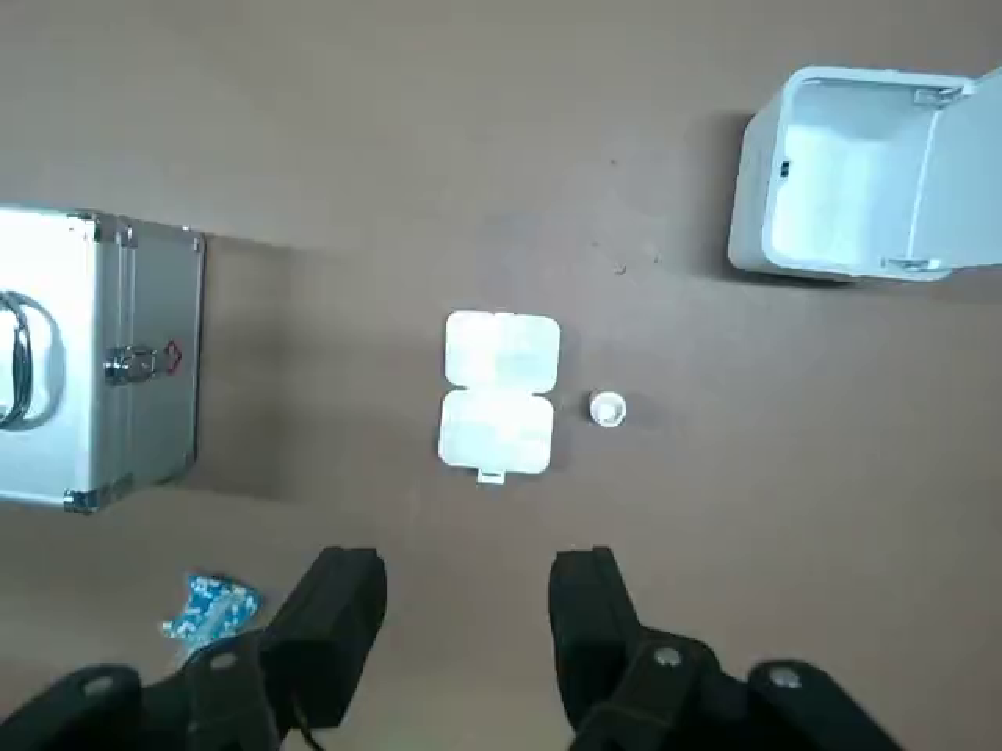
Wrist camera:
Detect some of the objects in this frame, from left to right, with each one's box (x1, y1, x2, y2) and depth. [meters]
white plastic box: [0, 207, 205, 513], 0.480 m
blue patterned packet: [161, 574, 263, 662], 0.641 m
white plastic box: [438, 310, 560, 485], 0.605 m
white bottle cap: [589, 391, 626, 427], 0.563 m
white plastic box: [728, 67, 1002, 280], 0.554 m

